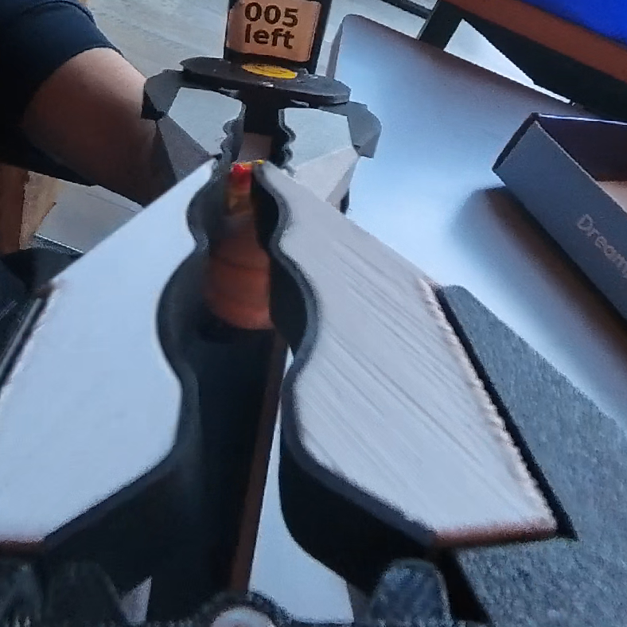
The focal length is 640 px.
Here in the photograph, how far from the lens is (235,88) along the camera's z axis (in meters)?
0.247

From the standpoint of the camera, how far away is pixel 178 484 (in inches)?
2.81

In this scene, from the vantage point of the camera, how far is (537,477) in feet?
0.247

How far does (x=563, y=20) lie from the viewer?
2.291 ft

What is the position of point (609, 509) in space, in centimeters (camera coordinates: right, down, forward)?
(3.0, 1.9, 7.3)

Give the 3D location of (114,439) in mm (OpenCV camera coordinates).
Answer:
(-23, 14, 73)

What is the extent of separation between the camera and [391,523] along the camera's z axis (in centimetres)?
7.0

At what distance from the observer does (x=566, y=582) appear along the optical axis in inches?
2.63

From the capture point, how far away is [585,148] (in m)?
0.581

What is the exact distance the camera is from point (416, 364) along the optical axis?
0.087 metres

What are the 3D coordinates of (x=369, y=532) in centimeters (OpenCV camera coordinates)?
(0.5, 2.2, 7.2)

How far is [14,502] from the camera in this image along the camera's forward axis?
0.217 ft

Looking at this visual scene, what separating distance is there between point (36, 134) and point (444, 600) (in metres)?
0.374
